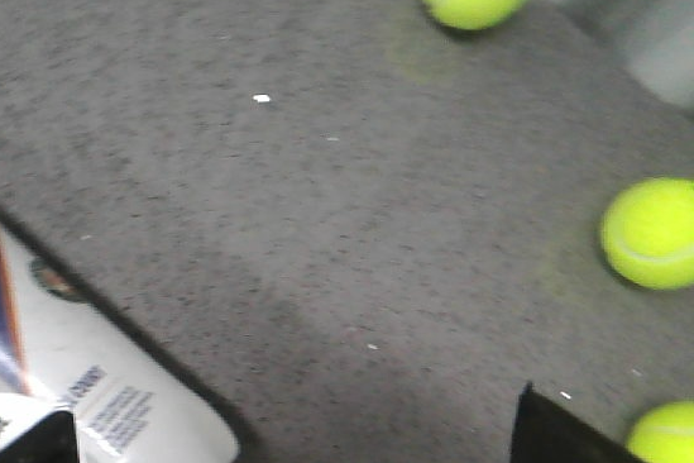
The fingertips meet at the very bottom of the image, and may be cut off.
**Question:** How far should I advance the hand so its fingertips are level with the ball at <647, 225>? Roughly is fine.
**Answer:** About 0.25 m

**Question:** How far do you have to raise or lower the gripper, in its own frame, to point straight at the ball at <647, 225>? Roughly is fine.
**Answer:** Down: 0.03 m

